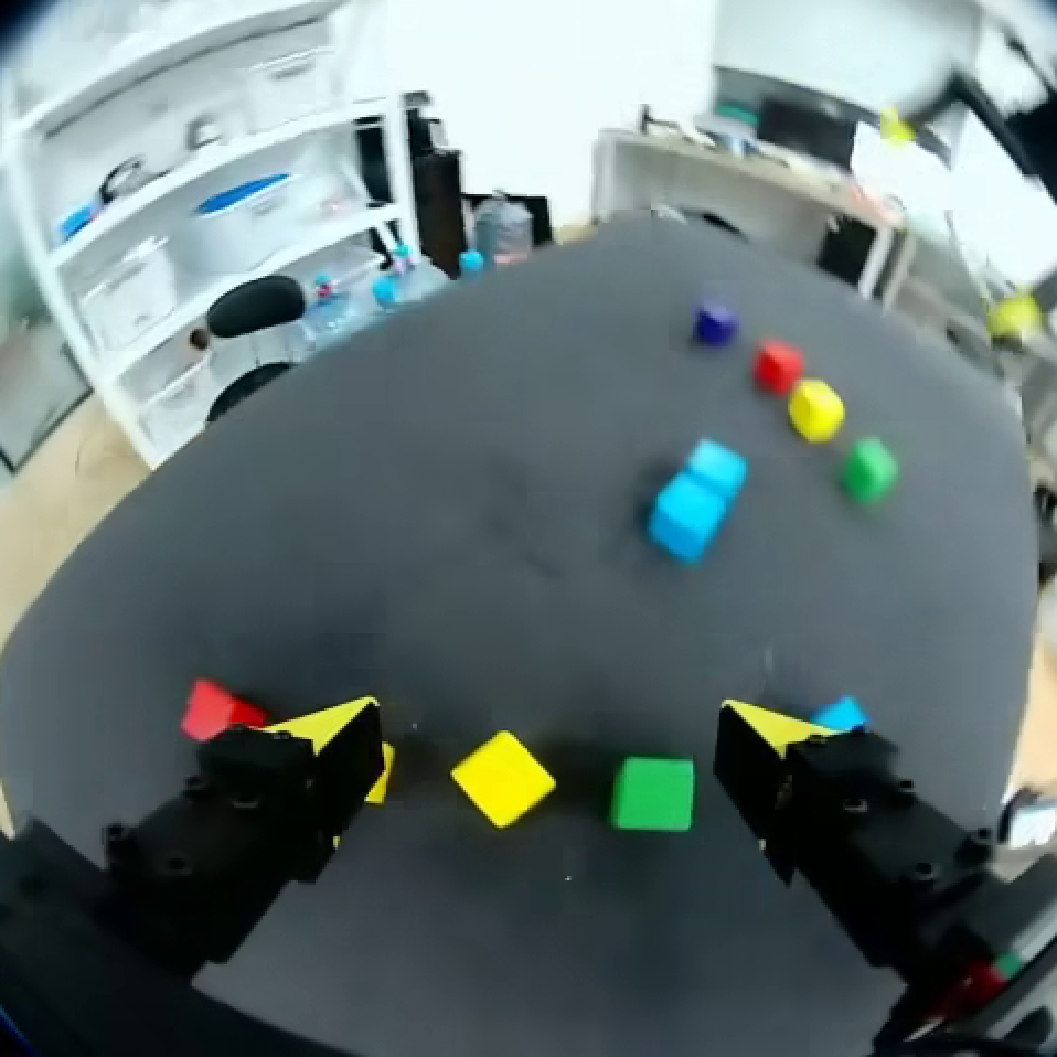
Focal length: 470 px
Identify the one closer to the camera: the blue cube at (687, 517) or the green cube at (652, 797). green cube
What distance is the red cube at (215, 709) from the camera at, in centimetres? 18
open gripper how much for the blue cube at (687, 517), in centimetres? 3
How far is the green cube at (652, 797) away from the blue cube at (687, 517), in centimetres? 14
